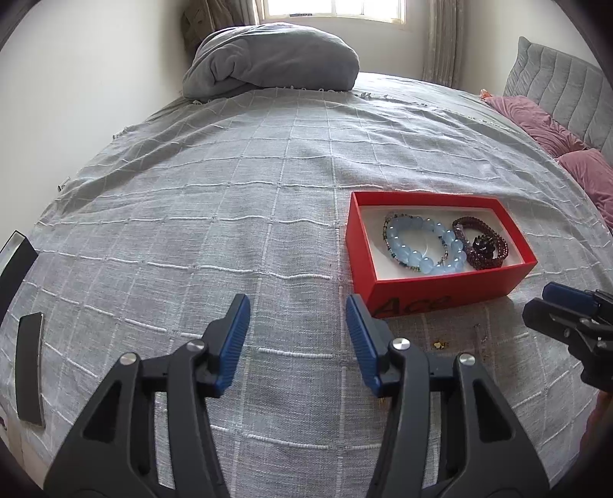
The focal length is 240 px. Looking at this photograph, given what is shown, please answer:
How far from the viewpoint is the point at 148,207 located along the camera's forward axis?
0.943 ft

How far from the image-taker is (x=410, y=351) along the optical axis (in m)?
0.070

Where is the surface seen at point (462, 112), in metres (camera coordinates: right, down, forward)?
(0.614, -0.476, 0.614)

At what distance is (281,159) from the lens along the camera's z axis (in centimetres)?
34.3

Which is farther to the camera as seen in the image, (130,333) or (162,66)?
(162,66)

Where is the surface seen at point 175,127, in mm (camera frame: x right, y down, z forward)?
(-286, -270, 458)

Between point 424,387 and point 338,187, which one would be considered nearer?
point 424,387

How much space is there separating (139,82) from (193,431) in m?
1.825

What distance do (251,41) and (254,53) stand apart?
0.174 ft

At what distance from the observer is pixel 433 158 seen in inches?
13.45

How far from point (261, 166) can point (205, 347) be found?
0.300m

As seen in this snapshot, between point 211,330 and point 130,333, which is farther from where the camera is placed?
point 130,333

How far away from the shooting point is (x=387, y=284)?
135mm

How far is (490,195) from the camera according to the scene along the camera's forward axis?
0.255 meters

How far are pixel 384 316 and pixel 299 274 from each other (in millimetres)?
82

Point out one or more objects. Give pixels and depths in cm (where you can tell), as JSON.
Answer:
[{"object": "dark strip", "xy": [29, 368]}, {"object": "folded grey duvet", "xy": [272, 61], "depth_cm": 55.3}, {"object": "dark red bead bracelet", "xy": [485, 245]}, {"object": "light blue bead bracelet", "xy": [422, 249]}, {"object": "red box", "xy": [452, 295], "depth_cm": 15.2}, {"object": "black lid", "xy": [13, 264]}]

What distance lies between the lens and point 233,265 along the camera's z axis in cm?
21.7

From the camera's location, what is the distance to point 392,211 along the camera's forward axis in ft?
0.643
